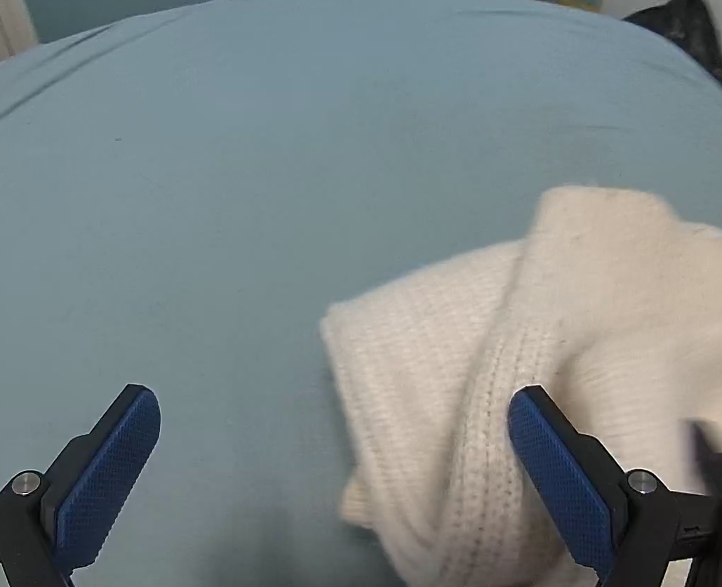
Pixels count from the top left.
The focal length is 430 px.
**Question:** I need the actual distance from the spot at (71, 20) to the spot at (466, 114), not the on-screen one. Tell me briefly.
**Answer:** Estimated: 66.4 inches.

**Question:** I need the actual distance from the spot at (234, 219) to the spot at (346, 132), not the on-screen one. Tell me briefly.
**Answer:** Estimated: 5.5 inches.

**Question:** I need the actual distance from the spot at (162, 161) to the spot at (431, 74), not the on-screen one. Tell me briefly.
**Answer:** Estimated: 12.5 inches.

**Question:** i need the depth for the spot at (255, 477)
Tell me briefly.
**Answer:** Approximately 9.0 inches.

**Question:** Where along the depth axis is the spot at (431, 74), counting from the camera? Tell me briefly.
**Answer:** It's roughly 18.0 inches from the lens.

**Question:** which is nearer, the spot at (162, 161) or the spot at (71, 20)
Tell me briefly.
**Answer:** It's the spot at (162, 161).

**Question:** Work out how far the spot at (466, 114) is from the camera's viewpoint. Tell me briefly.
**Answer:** 16.3 inches or so.

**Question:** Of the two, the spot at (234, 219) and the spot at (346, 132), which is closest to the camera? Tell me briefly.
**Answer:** The spot at (234, 219), by the look of it.

